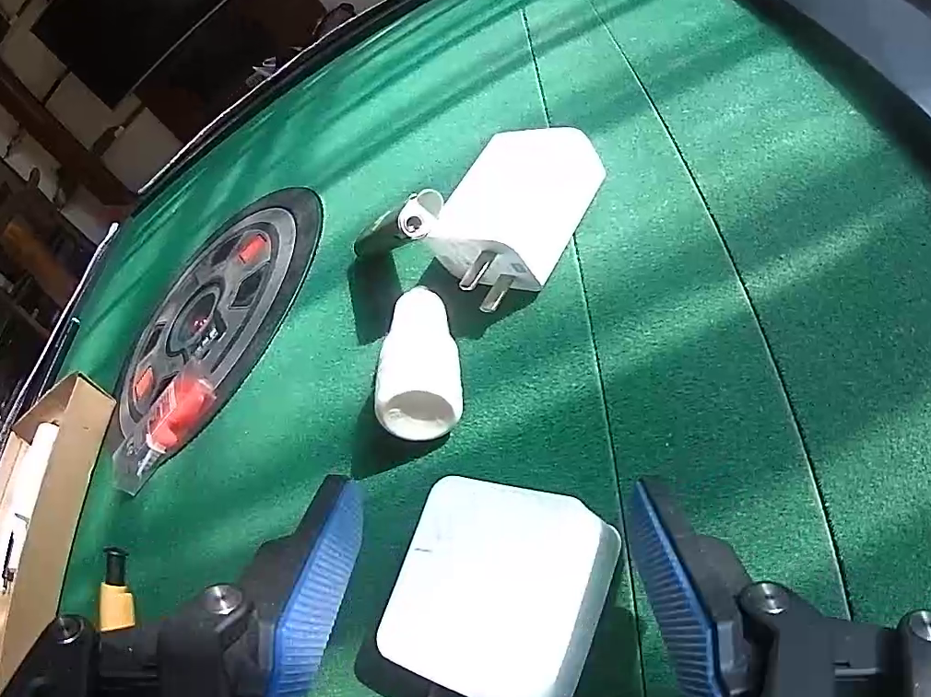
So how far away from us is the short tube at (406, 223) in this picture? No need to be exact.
20 centimeters
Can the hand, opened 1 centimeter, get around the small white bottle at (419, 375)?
no
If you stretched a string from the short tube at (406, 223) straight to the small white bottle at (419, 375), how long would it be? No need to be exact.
6 centimeters
